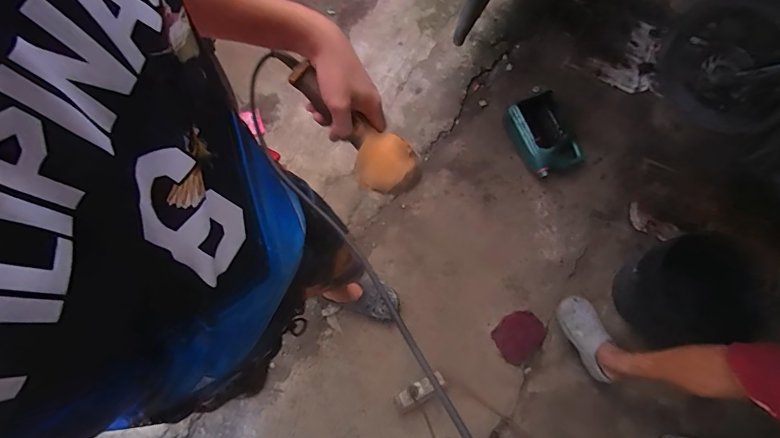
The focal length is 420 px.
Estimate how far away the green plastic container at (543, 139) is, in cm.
147.1
